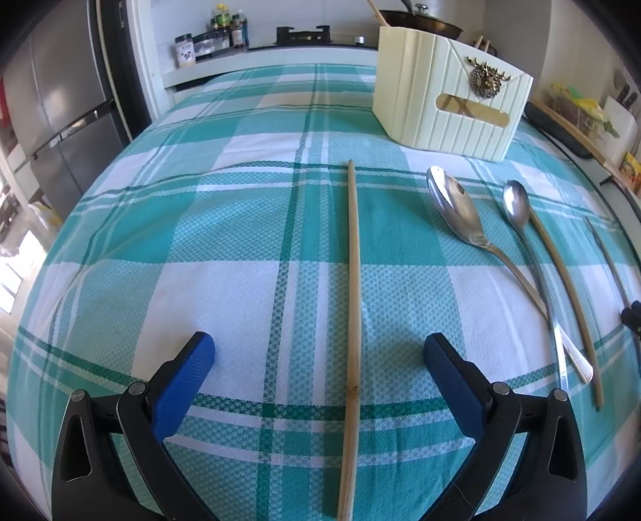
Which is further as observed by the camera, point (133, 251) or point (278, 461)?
point (133, 251)

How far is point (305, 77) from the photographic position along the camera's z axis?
1.320ft

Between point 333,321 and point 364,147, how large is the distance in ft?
0.569

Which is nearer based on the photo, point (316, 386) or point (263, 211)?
point (316, 386)

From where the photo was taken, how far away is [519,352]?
101 mm

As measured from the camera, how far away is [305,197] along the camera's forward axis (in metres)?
0.168

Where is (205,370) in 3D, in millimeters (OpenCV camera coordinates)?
(-50, 47, 95)

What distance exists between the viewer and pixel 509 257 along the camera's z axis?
14.0 centimetres

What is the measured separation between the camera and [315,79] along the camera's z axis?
39.2cm

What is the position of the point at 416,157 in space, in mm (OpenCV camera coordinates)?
(93, -102, 205)

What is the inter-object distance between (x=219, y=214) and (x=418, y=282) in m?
0.134

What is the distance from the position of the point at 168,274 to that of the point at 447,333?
0.161 metres

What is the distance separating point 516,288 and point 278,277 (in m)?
0.153

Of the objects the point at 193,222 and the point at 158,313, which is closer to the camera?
the point at 158,313

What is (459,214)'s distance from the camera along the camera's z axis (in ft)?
0.469

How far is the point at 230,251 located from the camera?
141 mm

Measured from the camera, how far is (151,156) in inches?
8.76
